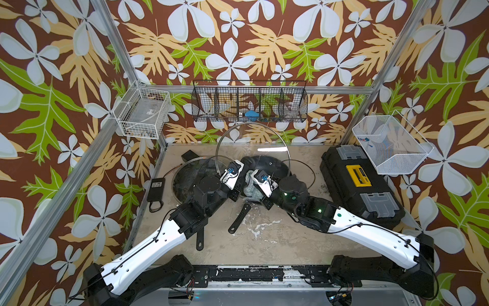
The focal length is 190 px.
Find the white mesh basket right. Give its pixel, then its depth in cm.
(393, 146), 83.5 cm
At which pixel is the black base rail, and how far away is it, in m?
(264, 275), 0.767 m
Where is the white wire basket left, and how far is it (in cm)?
(144, 113), 87.4 cm
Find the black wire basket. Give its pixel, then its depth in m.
(239, 101), 0.990 m
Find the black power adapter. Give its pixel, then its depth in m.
(155, 193), 0.998 m
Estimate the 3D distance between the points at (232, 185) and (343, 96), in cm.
82.3
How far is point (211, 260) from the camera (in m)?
0.81
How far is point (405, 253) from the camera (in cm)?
40.8
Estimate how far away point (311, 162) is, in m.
1.15
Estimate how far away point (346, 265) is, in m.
0.63
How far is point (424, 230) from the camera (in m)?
0.69
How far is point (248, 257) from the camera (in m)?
0.81
